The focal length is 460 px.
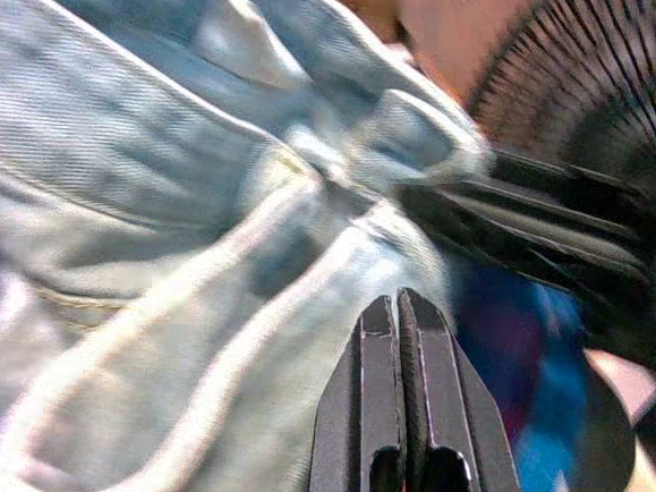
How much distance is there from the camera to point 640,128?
32.5 centimetres

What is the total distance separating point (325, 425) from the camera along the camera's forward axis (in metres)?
0.074

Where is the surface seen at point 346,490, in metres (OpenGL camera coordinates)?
(0.003, -0.034, -0.064)

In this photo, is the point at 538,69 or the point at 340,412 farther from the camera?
the point at 538,69

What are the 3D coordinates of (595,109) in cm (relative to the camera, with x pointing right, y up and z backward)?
(18.9, 9.6, -32.3)

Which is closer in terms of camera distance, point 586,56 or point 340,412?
point 340,412

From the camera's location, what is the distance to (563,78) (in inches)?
12.55

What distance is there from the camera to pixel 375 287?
0.398 feet

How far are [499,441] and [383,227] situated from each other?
0.067m

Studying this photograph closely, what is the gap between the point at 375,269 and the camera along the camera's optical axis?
0.404 feet

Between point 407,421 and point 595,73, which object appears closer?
point 407,421

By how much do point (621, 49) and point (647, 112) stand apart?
50 millimetres

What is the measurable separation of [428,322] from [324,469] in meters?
0.035

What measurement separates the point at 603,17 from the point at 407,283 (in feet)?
0.915

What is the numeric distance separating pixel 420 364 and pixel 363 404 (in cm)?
1.3

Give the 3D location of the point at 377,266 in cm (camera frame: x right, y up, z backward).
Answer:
(1.3, -0.6, -12.4)

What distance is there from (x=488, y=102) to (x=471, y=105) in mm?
14

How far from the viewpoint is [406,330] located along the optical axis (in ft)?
0.292

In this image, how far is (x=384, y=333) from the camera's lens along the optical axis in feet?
0.293

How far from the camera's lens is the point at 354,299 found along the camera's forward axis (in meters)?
0.118

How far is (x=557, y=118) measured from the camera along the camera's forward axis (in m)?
0.332
